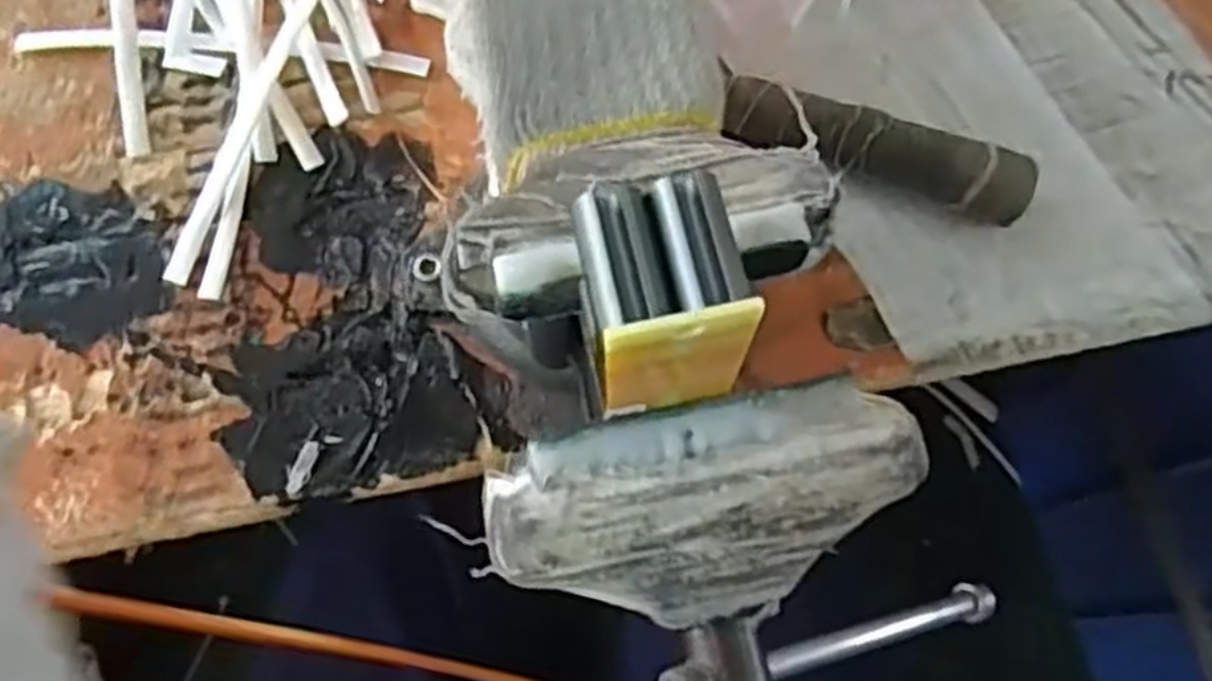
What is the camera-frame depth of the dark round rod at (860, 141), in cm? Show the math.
Opposite edges: (726, 107), (1032, 197)
Real size parallel to the image plane ≈ 12.7 cm
Size in pixels = √((1032 − 726)² + (197 − 107)²) = 319 px
Focal length ≈ 980 px
Depth = focal length × real size / size in pixels = 980 × 12.7 / 319 = 39.0 cm
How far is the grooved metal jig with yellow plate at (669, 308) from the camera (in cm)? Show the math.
Opposite edges: (656, 177), (694, 402)
Real size parallel to the image plane ≈ 5.1 cm
Size in pixels = √((694 − 656)² + (402 − 177)²) = 228 px
Depth = focal length × real size / size in pixels = 980 × 5.1 / 228 = 21.9 cm
